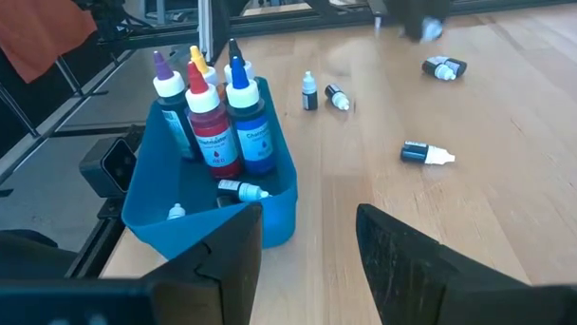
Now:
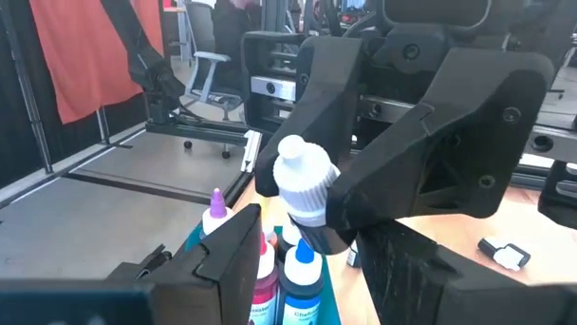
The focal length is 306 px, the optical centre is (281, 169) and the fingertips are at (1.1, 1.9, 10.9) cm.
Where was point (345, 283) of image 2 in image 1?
[300, 125]
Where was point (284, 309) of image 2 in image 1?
[238, 135]
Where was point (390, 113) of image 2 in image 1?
out of view
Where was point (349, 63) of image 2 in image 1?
out of view
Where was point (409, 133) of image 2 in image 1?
out of view
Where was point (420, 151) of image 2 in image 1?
out of view
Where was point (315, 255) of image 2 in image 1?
[250, 80]
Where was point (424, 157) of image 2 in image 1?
out of view
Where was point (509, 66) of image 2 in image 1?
out of view
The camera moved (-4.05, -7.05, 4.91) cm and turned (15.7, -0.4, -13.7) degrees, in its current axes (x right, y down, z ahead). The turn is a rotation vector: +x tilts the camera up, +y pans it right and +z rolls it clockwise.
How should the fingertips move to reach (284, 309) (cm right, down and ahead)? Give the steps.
In image 1: (238, 135)
Lens distortion: small
With the camera's turn undone = (238, 135) rotated by (-15.7, 0.4, 13.7) degrees = (239, 210)
Disparity in y = 210 - 309 = -99 px
Pixels from centre = 210 - 169 = 41 px
Depth = (focal length * move down - pixels from centre * move ahead) / disparity = (306 * (-7.05) - 41 * 4.91) / (-99) = (-2157.3 - 201.31) / (-99) = -2358.61 / (-99) = 23.8 cm
Right of the camera = (x - centre x) * depth / focal length = (284 - 281) * 23.8 / 306 = 0.2 cm
Down from the camera = (y - centre y) * depth / focal length = (309 - 169) * 23.8 / 306 = 10.9 cm
From the fingertips = (right, down, depth) - fingertips = (0.2, 10.9, 23.8) - (1.1, 1.9, 10.9) = (-0.9, 9.0, 12.9) cm
Between the fingers? no
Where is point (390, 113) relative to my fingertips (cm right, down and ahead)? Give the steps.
In image 1: out of view, so can't triangulate
Estimated depth: about 14.6 cm
Right of the camera = (x - centre x) * depth / focal length = (390 - 281) * 14.6 / 306 = 5.2 cm
Down from the camera = (y - centre y) * depth / focal length = (113 - 169) * 14.6 / 306 = -2.7 cm
From the fingertips = (right, down, depth) - fingertips = (5.2, -2.7, 14.6) - (1.1, 1.9, 10.9) = (4.1, -4.6, 3.7) cm
Between the fingers? no
